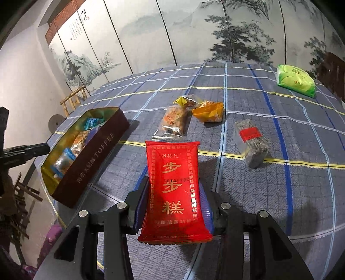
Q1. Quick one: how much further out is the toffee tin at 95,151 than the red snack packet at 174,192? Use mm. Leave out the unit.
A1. 109

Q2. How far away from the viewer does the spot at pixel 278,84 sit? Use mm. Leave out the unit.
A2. 271

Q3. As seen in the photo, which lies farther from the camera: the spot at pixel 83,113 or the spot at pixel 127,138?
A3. spot at pixel 83,113

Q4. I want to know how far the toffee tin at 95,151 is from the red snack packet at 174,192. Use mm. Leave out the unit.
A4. 187

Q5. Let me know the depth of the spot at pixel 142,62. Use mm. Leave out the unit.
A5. 1100

